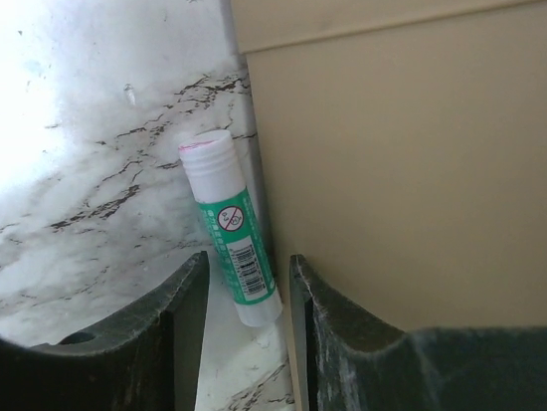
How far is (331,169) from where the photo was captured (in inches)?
4.91

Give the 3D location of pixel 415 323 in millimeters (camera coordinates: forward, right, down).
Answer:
(110, 40, 34)

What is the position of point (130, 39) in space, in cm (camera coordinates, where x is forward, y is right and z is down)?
(12.7, -4.7, -5.5)

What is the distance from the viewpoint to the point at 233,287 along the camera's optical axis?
0.158 metres

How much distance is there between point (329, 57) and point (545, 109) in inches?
2.26

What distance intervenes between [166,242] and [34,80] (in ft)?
0.226

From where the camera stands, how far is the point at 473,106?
81 mm

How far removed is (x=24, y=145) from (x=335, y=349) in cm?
10.6

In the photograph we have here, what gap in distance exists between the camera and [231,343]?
0.178 meters

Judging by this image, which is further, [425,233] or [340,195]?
[340,195]

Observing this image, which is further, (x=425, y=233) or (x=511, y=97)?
(x=425, y=233)

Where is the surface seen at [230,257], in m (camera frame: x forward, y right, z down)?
(0.151, -0.017, 0.020)

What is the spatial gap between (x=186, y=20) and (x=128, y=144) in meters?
0.049

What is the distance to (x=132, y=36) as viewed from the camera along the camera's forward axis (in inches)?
5.03

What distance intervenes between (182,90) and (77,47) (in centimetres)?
3.7

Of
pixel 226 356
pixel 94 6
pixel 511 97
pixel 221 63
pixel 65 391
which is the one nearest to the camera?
pixel 65 391

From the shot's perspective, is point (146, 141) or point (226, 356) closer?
point (146, 141)

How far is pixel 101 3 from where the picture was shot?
120 millimetres

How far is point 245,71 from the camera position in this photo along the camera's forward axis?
0.158m

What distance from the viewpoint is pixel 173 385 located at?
91mm

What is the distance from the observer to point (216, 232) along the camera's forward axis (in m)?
0.147

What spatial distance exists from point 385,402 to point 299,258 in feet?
0.313

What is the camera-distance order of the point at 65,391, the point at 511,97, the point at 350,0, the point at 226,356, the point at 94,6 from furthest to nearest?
1. the point at 226,356
2. the point at 94,6
3. the point at 350,0
4. the point at 511,97
5. the point at 65,391
